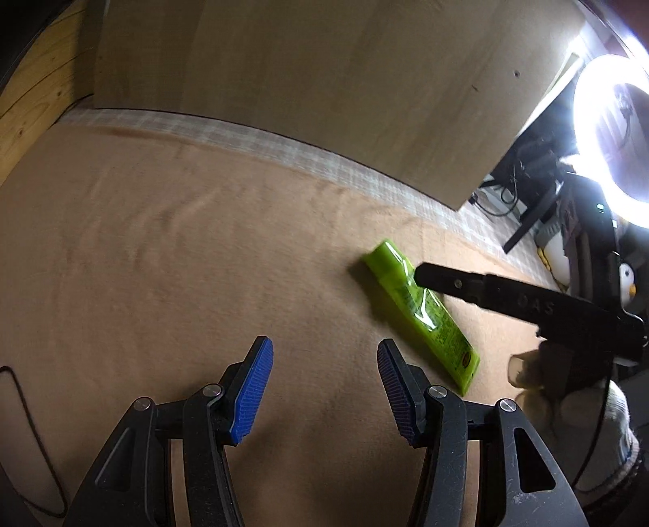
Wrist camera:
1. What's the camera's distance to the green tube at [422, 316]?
Approximately 18.2cm.
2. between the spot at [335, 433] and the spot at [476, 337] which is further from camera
My answer is the spot at [476, 337].
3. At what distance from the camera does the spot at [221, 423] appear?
Estimated at 6.5cm.
